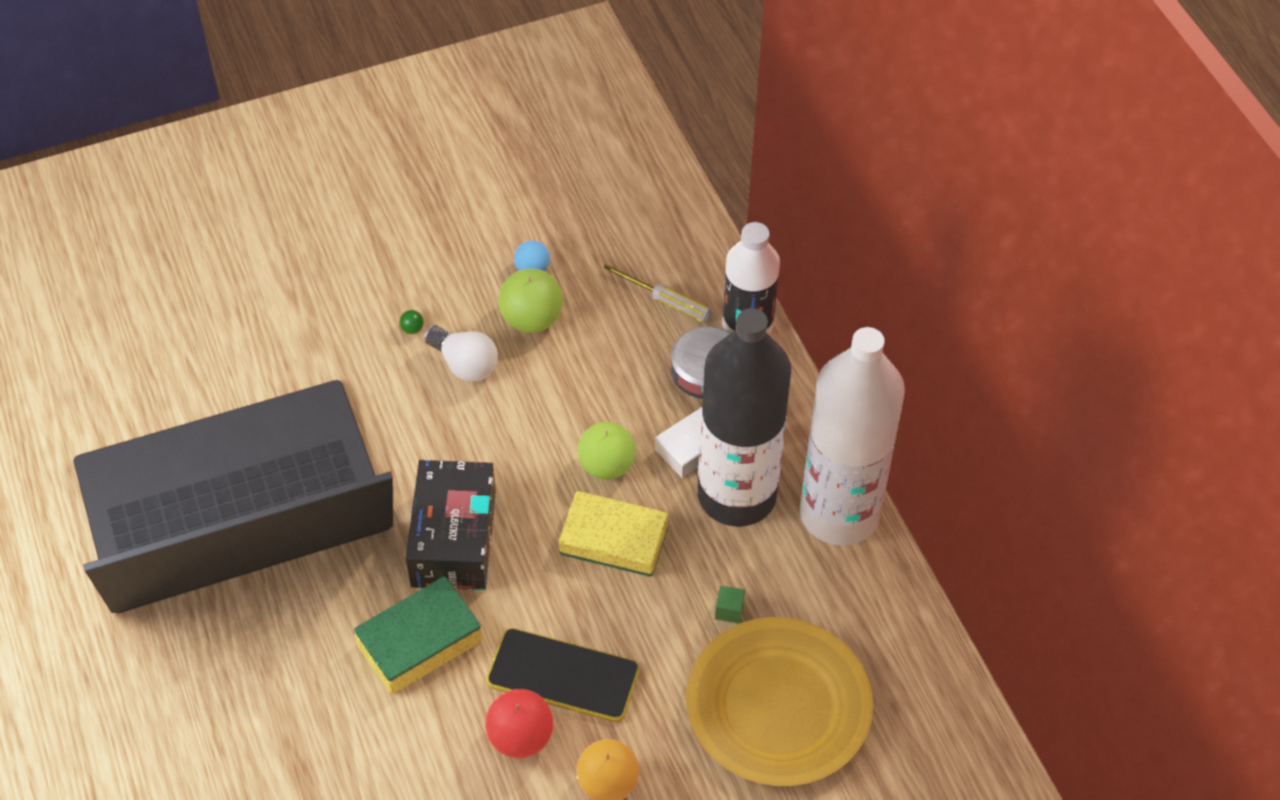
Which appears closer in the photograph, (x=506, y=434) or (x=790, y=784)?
(x=790, y=784)

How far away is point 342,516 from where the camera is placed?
203.4cm

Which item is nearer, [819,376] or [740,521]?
[819,376]

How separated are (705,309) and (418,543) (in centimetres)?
46.4

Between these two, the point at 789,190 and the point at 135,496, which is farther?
the point at 789,190

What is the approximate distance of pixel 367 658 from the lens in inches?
80.74

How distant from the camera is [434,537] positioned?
6.805 feet

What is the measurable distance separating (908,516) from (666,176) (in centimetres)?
70.6

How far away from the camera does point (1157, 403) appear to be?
203.9 centimetres

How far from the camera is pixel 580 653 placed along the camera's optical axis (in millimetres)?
2055

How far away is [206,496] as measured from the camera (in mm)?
2159

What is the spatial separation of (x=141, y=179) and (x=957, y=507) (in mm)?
1148

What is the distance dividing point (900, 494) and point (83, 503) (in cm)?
121.2

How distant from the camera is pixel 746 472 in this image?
2.07 m

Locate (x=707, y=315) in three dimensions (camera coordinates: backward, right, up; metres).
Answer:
(-2.304, 0.079, 0.099)

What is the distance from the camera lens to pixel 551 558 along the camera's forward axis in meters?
2.13

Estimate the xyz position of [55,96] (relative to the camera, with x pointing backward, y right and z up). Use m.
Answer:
(-3.483, -1.030, 0.535)
